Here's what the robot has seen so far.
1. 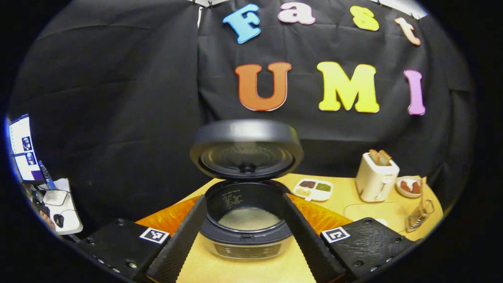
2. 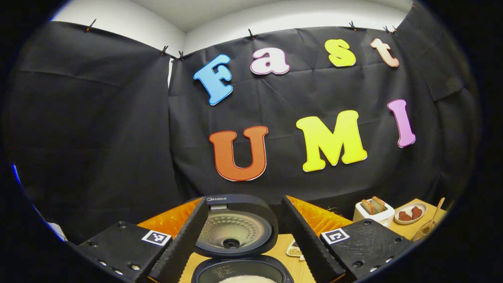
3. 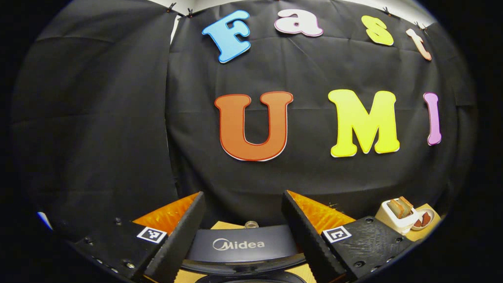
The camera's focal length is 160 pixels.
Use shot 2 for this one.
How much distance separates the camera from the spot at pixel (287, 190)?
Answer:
approximately 72.2 cm
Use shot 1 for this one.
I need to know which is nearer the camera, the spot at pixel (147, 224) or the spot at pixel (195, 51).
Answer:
the spot at pixel (147, 224)
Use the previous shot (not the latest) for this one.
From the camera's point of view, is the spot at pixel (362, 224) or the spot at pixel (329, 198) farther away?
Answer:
the spot at pixel (329, 198)
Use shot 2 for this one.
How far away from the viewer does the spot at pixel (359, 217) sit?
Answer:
approximately 45.1 cm
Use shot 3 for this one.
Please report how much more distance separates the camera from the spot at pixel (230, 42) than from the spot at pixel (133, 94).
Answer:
approximately 11.4 cm
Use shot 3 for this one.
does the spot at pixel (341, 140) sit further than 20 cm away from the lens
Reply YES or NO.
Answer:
YES
